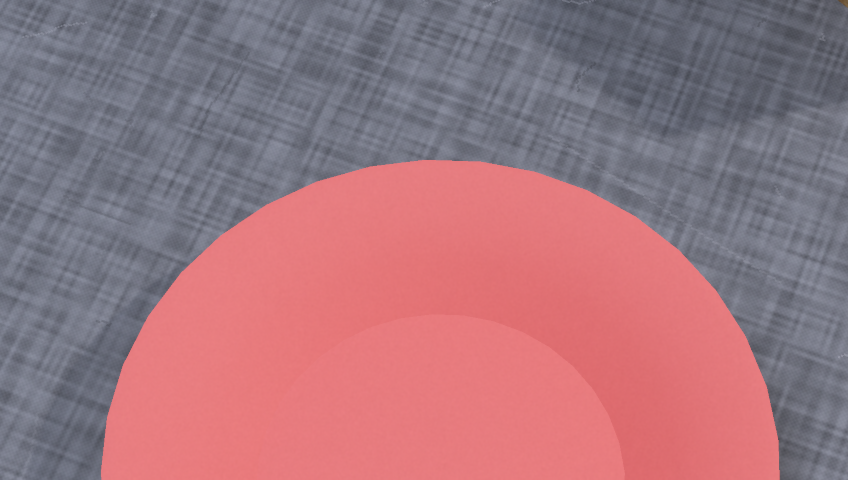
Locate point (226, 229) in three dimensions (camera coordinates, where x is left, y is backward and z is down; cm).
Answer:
(4.6, -54.3, -0.2)

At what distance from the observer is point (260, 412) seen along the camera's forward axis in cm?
51.6

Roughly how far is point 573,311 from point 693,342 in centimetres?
2.8

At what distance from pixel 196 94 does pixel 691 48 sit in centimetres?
11.9

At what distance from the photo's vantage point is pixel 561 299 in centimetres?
52.3

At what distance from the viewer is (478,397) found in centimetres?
51.8

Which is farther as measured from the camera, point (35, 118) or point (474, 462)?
point (35, 118)

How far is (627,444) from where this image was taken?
1.679 ft

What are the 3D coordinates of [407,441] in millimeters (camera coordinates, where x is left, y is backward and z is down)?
(4, -514, 44)

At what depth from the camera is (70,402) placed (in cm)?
52.3

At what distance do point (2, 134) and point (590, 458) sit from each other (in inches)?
6.30

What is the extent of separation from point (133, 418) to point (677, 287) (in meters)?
0.12

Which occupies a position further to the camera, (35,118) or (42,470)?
(35,118)

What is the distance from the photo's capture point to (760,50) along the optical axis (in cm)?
56.3

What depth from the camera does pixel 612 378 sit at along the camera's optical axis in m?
0.52

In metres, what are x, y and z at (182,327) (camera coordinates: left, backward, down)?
(0.053, -0.513, 0.019)

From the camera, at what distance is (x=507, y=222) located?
526mm

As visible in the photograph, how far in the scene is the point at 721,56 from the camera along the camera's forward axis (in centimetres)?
56.2

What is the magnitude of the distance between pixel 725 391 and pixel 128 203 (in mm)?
146

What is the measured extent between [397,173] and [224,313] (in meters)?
0.05

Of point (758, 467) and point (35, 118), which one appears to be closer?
point (758, 467)
